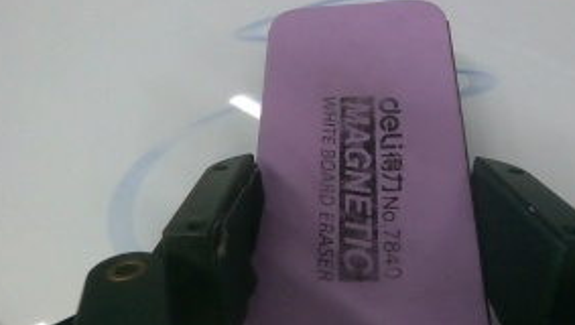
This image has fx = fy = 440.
I need to know: is point (443, 23) over 2 in from the camera? Yes
How far would I have to move to get from point (378, 78) to point (378, 315) in a straight line, in inches? It comes to 2.0 in.
Can you tell how far point (287, 240) is from the camera, in inches? Close to 3.4 in.
Which sits closer to the camera, point (350, 9) or point (153, 210), in this frame? The nearer one is point (350, 9).
I need to know: is point (43, 198) nearer the camera than point (378, 315) is? No
Need depth of point (378, 78) from the camera. Use inches. 3.9 in from the camera.
Please give distance of point (443, 23) from point (350, 9). Use inches. Approximately 0.9 in.
Based on this photo, what's the distance between point (43, 198) and point (287, 240), in inches? Around 4.1 in.
